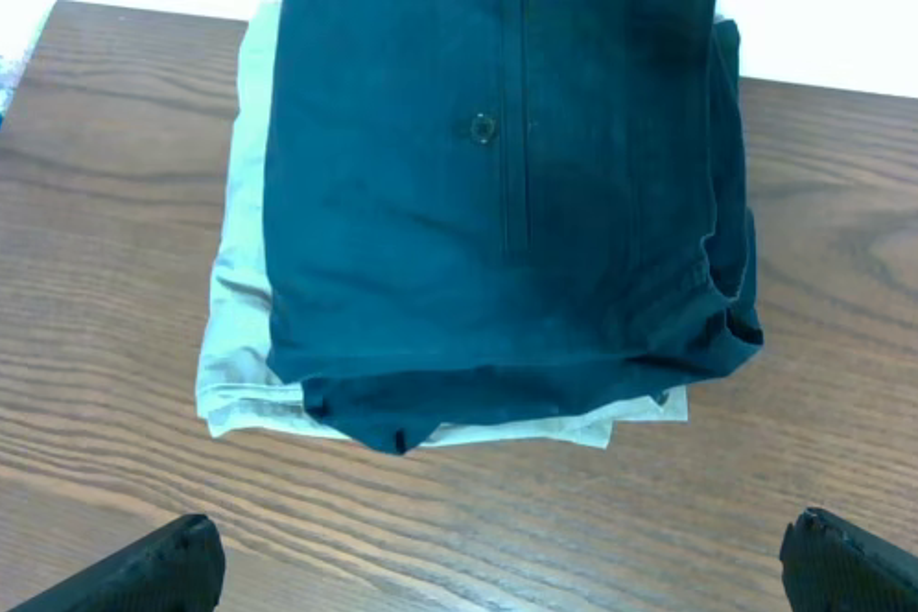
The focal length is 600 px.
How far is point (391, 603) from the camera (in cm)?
33.5
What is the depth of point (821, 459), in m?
0.32
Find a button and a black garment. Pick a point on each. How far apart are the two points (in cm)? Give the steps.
Button: pixel (485, 128), depth ≈ 29.8 cm
Black garment: pixel (509, 222), depth ≈ 29.3 cm
Gap across the image ≈ 5.0 cm
Depth gap = 29.8 − 29.3 = 0.5 cm
Total distance = √(gap across the image² + depth gap²) = √(5.0² + 0.5²) = 5.0 cm
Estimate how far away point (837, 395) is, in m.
0.33
